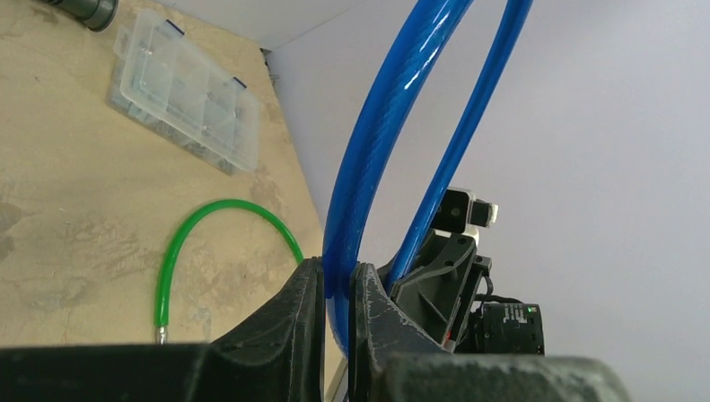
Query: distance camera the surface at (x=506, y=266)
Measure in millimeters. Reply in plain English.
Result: The z-distance from the camera to the surface at (x=506, y=266) is 701 millimeters.
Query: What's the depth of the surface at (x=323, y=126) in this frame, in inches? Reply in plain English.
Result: Looking through the camera, the surface at (x=323, y=126) is about 31.5 inches away.
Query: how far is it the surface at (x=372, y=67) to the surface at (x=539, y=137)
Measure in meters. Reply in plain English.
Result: From the surface at (x=372, y=67) to the surface at (x=539, y=137) it is 0.332 meters.
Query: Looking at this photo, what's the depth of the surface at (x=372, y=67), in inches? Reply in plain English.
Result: The camera is separated from the surface at (x=372, y=67) by 29.5 inches.
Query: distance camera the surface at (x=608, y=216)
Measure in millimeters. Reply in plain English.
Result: Seen from the camera, the surface at (x=608, y=216) lies at a depth of 629 millimeters.
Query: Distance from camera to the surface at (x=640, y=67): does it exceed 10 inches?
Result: yes
